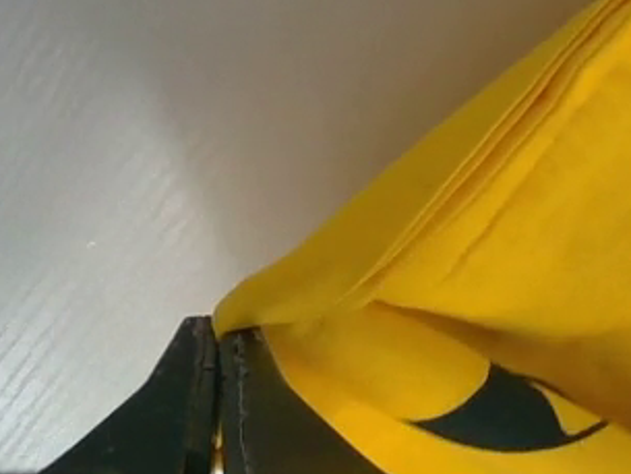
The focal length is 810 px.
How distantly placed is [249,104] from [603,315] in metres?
0.107

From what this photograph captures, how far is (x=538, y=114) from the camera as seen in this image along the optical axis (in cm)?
17.4

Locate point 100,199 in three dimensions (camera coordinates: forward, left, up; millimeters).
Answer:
(187, 51, 9)

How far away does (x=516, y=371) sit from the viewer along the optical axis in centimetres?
21.6

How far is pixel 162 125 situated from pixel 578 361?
0.413 feet

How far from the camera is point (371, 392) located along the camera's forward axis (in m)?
0.183

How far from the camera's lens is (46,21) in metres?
0.157

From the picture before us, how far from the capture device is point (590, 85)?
181 millimetres

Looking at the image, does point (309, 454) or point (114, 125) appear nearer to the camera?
point (309, 454)

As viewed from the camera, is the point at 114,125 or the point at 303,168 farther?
the point at 303,168

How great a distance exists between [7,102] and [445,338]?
116 mm

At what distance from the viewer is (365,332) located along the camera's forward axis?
7.36 inches

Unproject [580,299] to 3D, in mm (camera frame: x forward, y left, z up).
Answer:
(212, -66, -15)

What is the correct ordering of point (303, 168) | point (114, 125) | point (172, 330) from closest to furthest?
point (114, 125)
point (303, 168)
point (172, 330)

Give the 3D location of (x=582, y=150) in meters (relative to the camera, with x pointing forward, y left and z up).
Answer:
(0.191, -0.060, 0.020)

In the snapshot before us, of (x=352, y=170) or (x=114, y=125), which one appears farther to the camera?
(x=352, y=170)

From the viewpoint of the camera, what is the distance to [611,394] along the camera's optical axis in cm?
22.9

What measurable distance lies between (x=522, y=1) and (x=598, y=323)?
0.086 m

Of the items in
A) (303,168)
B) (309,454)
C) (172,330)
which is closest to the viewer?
(309,454)

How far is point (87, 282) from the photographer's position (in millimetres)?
203

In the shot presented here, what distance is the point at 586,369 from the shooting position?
0.737ft

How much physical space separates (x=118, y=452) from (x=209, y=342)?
0.042 m

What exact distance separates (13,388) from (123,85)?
0.330ft
